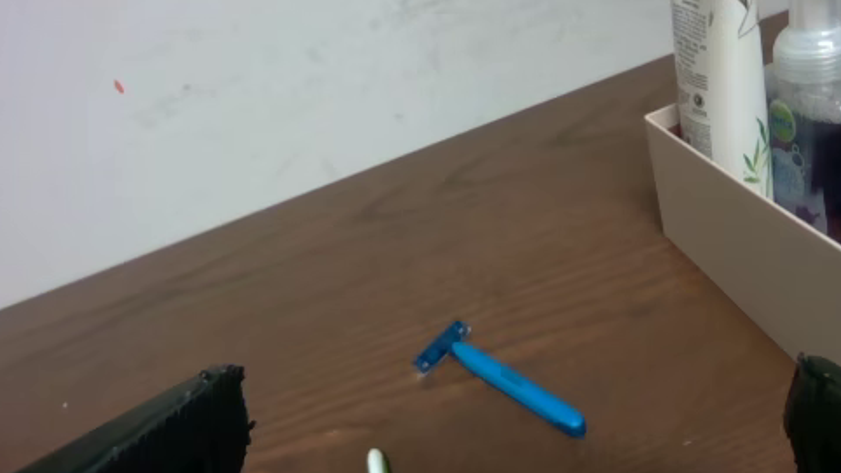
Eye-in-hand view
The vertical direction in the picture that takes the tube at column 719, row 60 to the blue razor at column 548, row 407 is down.
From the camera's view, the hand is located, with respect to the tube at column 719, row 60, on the left.
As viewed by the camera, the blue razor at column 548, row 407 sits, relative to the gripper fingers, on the right.
